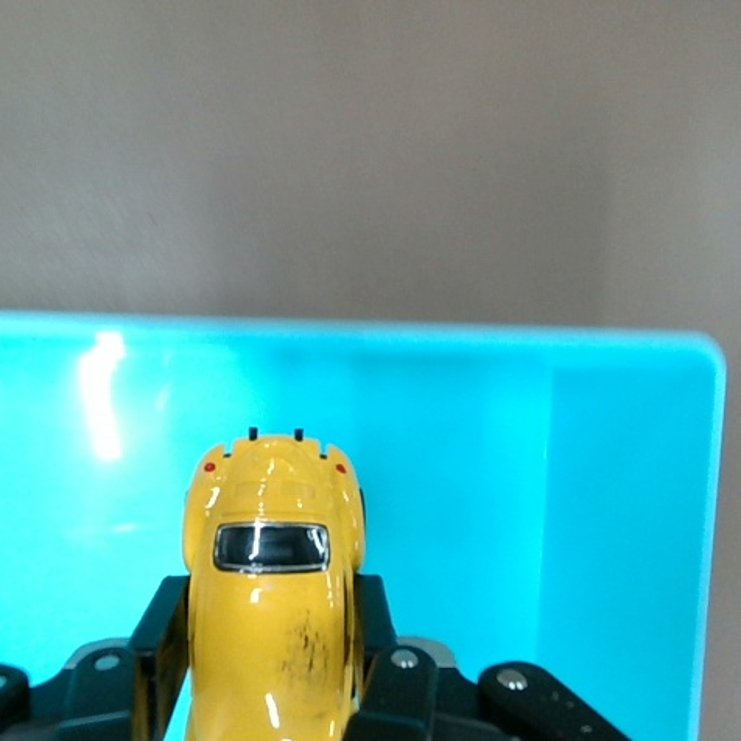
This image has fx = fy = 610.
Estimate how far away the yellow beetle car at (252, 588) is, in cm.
13.9
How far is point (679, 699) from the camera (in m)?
0.21
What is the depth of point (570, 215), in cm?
27.8
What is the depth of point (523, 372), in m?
0.28
